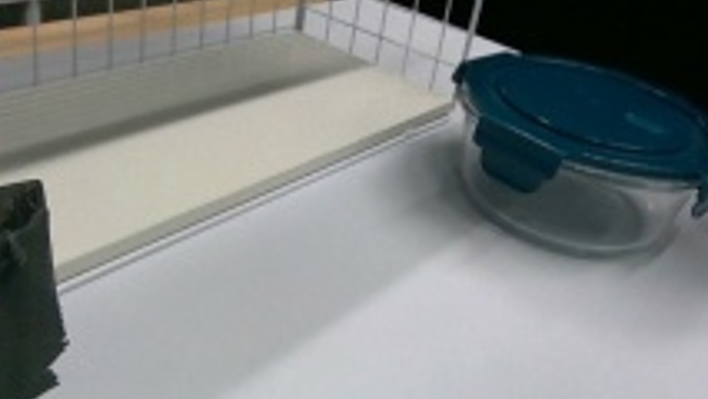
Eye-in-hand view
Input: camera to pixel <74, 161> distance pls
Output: Pixel <74, 161> has a depth from the camera of 36.1 cm.
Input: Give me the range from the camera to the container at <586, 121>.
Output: Relative to the camera, the container at <586, 121> sits at a depth of 38.1 cm.
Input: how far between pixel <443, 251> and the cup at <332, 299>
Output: I can't see the cup here.
